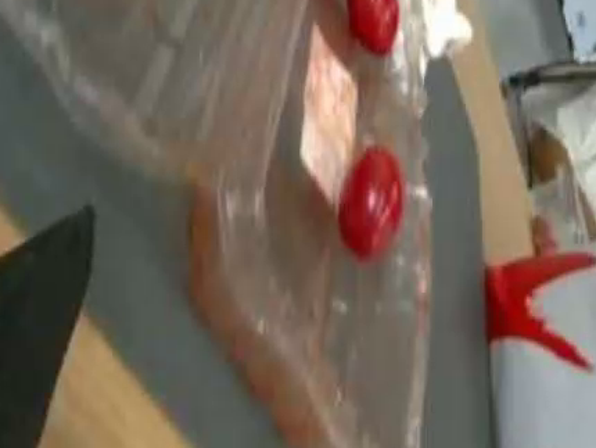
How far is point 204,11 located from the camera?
199 mm

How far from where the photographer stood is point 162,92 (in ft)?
0.572

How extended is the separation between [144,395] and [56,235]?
4.9 centimetres

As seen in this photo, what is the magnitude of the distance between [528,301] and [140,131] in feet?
1.252

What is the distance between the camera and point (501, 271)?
0.529 metres

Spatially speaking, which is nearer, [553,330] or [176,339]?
[176,339]

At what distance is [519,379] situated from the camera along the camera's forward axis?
17.69 inches

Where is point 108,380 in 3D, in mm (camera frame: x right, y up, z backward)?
(-40, -25, -141)

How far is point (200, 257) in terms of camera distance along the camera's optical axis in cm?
17.4

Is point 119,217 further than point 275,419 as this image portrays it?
No

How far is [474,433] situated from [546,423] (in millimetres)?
49

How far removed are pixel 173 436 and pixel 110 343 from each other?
0.025m

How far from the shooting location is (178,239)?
6.69 inches

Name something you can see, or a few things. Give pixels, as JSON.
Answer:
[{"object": "tray", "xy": [243, 97]}]

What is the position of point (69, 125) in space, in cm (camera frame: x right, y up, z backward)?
(-4.8, 1.6, -14.3)

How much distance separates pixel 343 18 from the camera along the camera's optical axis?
28.4cm

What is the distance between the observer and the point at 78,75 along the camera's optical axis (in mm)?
148

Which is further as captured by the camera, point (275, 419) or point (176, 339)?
point (275, 419)
